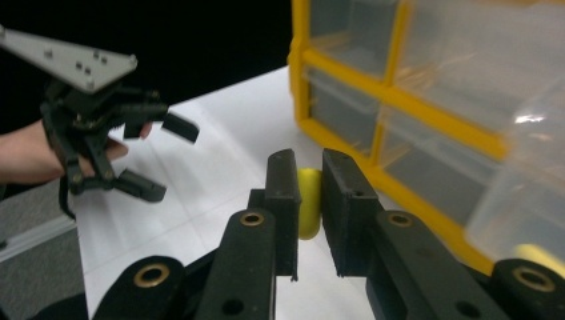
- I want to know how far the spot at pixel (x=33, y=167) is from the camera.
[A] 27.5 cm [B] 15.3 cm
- A
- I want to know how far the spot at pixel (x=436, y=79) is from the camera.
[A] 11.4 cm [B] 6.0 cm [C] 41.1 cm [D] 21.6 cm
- D
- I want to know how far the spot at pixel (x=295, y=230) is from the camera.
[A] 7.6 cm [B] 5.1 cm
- A
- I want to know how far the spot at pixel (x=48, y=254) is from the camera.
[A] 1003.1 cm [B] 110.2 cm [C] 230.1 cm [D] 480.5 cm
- B
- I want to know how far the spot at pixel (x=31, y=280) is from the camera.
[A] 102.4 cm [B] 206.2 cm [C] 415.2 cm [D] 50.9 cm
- A
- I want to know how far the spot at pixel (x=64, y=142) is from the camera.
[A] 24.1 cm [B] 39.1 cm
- A
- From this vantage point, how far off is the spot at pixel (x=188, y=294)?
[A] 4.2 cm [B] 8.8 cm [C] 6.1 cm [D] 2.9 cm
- C
